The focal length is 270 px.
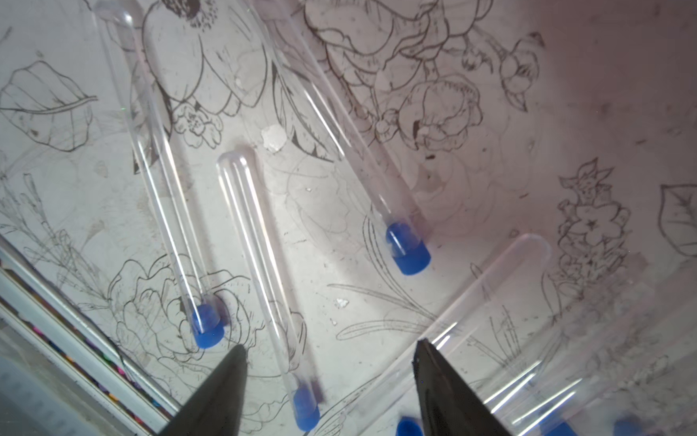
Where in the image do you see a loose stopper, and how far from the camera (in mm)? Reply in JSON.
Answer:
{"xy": [408, 432], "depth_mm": 170}

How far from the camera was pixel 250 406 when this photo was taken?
0.187 metres

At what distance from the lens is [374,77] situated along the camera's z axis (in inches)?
4.22

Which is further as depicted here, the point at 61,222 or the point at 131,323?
the point at 131,323

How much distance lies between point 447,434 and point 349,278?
0.241 feet

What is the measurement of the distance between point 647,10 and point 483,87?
5.3 centimetres

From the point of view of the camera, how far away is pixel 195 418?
6.3 centimetres

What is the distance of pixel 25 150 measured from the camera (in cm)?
13.2

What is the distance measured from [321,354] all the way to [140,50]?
0.565 ft

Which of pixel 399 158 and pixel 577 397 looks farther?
pixel 577 397

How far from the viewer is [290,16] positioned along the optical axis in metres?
0.102

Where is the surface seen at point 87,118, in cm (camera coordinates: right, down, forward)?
(-13.0, -4.6, 12.3)

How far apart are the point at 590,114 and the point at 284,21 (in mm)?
123

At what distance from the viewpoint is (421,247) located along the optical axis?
4.70 inches

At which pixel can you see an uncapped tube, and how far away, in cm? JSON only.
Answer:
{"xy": [451, 333], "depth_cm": 14.7}

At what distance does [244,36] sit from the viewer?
4.15 inches

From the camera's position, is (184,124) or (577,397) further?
(577,397)

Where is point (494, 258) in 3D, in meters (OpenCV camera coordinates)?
(0.068, 0.017, 0.131)

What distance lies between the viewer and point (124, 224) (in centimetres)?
14.3
